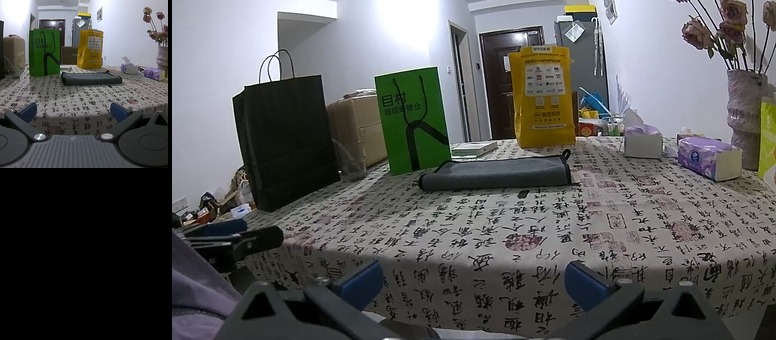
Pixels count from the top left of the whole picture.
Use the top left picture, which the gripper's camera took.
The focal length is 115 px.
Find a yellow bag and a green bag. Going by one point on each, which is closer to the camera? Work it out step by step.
Yellow bag: pixel (90, 49), depth ≈ 84.2 cm
Green bag: pixel (44, 52), depth ≈ 62.2 cm
Compare the depths: 62.2 < 84.2
Closer: green bag
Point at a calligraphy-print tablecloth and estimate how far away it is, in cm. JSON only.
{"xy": [59, 100], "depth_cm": 36.3}
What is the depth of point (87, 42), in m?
0.837
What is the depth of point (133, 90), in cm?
45.5
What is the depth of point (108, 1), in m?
1.900
